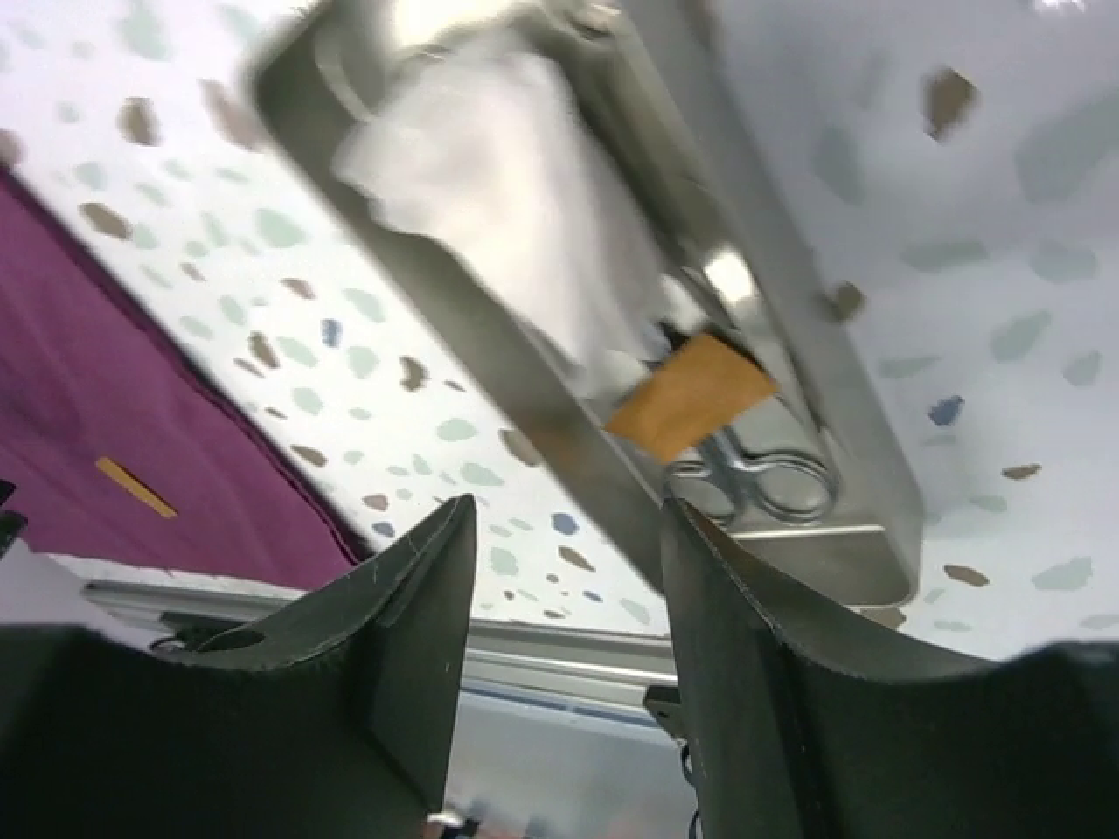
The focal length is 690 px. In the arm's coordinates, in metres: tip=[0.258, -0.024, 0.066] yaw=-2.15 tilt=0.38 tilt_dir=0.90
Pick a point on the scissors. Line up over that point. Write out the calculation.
Scissors: pixel (728, 467)
Going straight down, the gripper lands at: (652, 339)
Gap right in the picture ≈ 0.028 m
Gap up in the picture ≈ -0.045 m
Picture right, in the arm's axes = (cos(yaw), sin(yaw)) = (cos(-2.15), sin(-2.15)) = (-0.547, -0.837)
Picture up, in the arm's axes = (-sin(yaw), cos(yaw)) = (0.837, -0.547)
Move = gap right · picture right + gap up · picture up = 0.028 · (-0.547, -0.837) + (-0.045) · (0.837, -0.547) = (-0.053, 0.001) m
New position = tip + move = (0.258, -0.024) + (-0.053, 0.001) = (0.205, -0.023) m
Distance to move = √((-0.053)² + 0.001²) = 0.053 m
Lined up to begin with (within 0.02 m)? 0.053 ≥ 0.02, so no
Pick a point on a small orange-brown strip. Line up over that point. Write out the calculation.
Small orange-brown strip: pixel (107, 464)
Going straight down, the gripper lands at: (652, 339)
Gap right in the picture ≈ -0.354 m
Gap up in the picture ≈ -0.221 m
Picture right, in the arm's axes = (cos(yaw), sin(yaw)) = (cos(-2.15), sin(-2.15)) = (-0.547, -0.837)
Picture up, in the arm's axes = (-sin(yaw), cos(yaw)) = (0.837, -0.547)
Move = gap right · picture right + gap up · picture up = -0.354 · (-0.547, -0.837) + (-0.221) · (0.837, -0.547) = (0.009, 0.417) m
New position = tip + move = (0.258, -0.024) + (0.009, 0.417) = (0.267, 0.393) m
Distance to move = √(0.009² + 0.417²) = 0.417 m
Lined up to begin with (within 0.02 m)? 0.417 ≥ 0.02, so no
